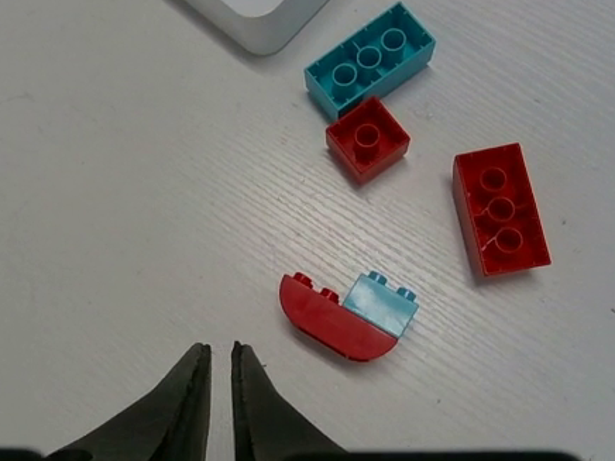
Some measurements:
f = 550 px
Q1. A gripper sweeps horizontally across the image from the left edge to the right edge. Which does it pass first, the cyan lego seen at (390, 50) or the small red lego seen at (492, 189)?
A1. the cyan lego

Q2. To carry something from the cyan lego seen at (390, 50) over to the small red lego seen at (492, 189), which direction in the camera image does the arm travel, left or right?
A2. right

